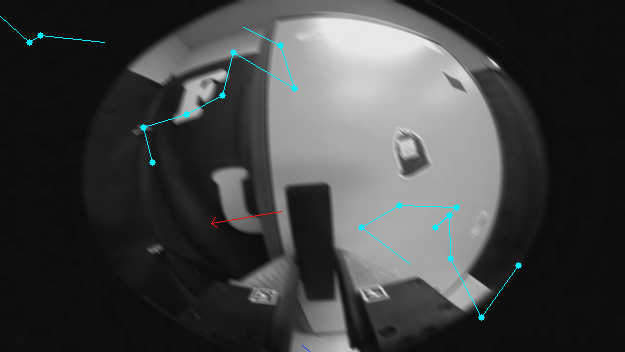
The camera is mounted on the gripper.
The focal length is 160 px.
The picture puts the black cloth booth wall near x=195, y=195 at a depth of 52.0 cm.
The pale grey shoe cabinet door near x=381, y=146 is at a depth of 16.1 cm.
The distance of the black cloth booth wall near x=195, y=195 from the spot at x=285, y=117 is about 60.7 cm.
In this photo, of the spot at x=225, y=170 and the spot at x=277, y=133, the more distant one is the spot at x=225, y=170.
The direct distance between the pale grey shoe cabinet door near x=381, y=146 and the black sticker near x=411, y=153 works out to 4.2 cm.
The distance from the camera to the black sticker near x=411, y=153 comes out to 16.3 cm.
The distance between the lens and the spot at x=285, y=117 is 15.8 cm.
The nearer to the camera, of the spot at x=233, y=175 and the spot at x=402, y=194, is the spot at x=402, y=194.
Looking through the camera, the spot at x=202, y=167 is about 52.3 cm away.
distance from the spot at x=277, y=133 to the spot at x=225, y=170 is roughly 47.8 cm
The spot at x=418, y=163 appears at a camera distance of 16.4 cm.
